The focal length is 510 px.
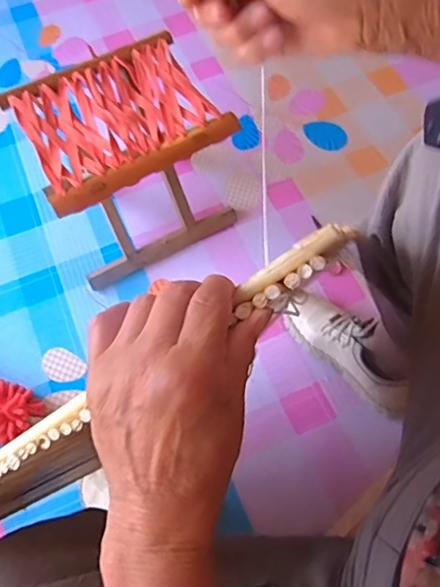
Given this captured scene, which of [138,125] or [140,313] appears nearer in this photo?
[140,313]

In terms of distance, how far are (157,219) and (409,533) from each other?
69.3cm

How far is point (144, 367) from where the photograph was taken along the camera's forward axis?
0.775 ft

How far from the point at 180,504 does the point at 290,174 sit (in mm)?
798

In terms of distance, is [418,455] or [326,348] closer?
[418,455]

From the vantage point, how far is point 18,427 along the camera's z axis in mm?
727

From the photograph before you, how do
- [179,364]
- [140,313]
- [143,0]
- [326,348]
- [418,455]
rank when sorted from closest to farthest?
[179,364]
[140,313]
[418,455]
[326,348]
[143,0]

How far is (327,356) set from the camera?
817 mm

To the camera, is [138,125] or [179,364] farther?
[138,125]

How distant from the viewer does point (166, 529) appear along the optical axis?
0.235 m

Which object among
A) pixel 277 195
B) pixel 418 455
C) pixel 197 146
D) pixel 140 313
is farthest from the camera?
pixel 277 195

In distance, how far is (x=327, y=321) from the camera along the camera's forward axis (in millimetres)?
786

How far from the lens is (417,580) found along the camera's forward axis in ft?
0.961

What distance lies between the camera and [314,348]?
81.7 cm

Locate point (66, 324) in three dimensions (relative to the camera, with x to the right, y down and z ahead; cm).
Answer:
(-25.5, 5.0, 84.4)

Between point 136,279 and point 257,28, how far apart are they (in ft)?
2.066

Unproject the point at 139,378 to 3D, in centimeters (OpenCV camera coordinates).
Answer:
(-3.7, 3.8, 23.5)

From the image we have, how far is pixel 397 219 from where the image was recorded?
0.548 metres

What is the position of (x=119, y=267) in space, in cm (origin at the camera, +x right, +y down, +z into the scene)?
(-17.4, -4.6, 87.2)

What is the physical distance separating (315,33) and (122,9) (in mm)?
1028

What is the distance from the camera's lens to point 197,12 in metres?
0.294

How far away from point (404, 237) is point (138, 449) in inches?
15.68

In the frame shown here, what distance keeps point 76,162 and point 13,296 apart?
0.982 ft
